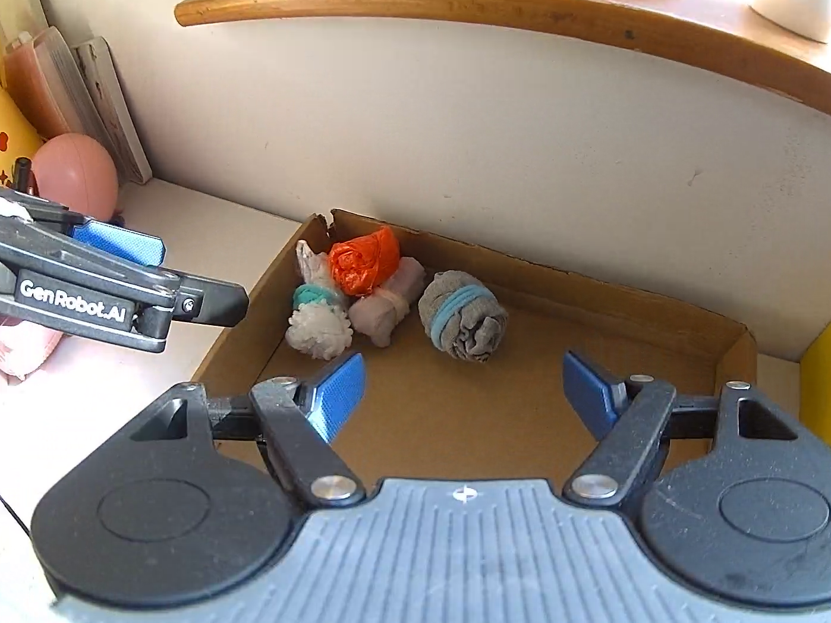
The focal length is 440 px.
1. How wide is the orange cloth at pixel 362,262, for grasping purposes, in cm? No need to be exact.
roughly 7 cm
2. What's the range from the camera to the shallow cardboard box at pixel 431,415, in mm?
roughly 354 mm
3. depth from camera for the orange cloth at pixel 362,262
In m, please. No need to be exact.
roughly 0.39 m
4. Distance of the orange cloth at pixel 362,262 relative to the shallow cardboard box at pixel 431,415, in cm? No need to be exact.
roughly 15 cm
